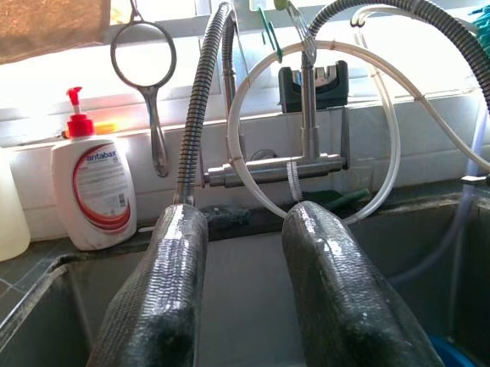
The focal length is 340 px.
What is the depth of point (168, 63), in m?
0.441
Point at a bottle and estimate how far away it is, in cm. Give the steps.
Pixel: (93, 186)
Endpoints: (68, 90), (108, 247)
Size in pixels = √((108 - 68)² + (247 - 90)²) = 162 px
Actual size ≈ 19.3 cm
Distance from the camera = focal length × actual size / size in pixels = 340 × 19.3 / 162 = 40.5 cm
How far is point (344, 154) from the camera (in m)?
0.443
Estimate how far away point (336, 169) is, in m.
0.437
